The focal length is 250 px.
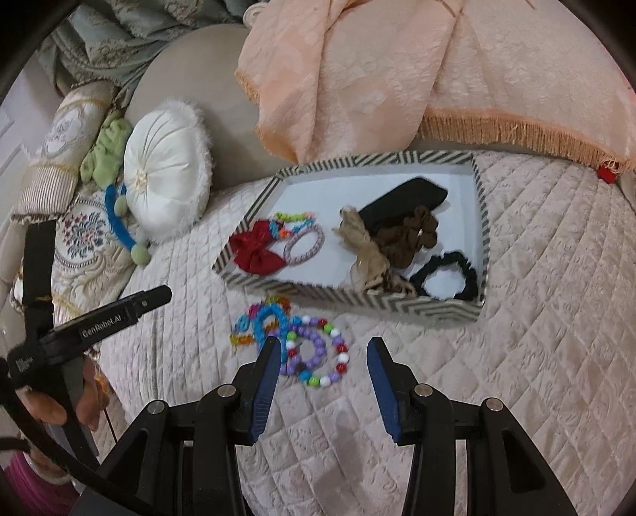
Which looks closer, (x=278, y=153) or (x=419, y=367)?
(x=419, y=367)

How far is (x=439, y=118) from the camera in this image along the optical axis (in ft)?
0.90

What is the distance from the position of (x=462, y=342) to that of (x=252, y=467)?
22.4 cm

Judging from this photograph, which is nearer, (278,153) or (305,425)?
(305,425)

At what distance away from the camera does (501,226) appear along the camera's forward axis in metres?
0.21

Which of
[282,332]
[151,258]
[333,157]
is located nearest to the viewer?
[282,332]

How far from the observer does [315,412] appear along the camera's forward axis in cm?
19.3

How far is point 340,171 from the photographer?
14.50 inches

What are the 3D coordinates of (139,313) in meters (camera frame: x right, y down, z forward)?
(-0.147, 0.025, 0.159)

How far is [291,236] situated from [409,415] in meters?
0.30

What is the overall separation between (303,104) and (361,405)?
43.4 centimetres

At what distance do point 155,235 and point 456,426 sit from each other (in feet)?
2.39

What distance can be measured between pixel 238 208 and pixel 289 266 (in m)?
0.27

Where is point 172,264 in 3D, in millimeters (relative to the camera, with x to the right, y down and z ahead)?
(-332, -40, 480)

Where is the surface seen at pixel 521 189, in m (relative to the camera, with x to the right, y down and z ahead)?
(0.264, -0.121, 0.224)

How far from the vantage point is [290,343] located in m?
0.23

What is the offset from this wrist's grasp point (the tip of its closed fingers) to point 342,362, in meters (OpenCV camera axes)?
(0.018, 0.035, 0.080)

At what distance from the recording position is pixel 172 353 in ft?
1.03

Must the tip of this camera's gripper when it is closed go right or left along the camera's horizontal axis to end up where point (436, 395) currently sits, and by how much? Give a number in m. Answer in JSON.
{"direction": "right", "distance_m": 0.039}

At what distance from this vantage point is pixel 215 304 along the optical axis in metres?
0.34

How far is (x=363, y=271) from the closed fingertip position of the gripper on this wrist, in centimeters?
10.4

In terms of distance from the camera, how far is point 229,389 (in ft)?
0.25

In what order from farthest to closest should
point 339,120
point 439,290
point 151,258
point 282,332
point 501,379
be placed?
point 151,258
point 339,120
point 282,332
point 439,290
point 501,379

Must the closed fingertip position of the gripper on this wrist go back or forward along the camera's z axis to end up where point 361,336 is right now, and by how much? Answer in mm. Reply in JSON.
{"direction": "forward", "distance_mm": 91}

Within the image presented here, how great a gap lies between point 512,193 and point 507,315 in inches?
6.95

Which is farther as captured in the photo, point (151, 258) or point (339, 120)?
point (151, 258)

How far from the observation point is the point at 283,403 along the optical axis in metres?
0.21
